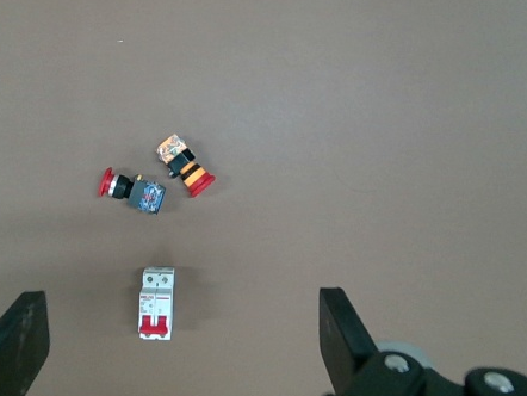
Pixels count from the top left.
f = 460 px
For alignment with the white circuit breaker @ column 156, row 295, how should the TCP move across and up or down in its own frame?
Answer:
Left 5.0 cm, down 16.8 cm
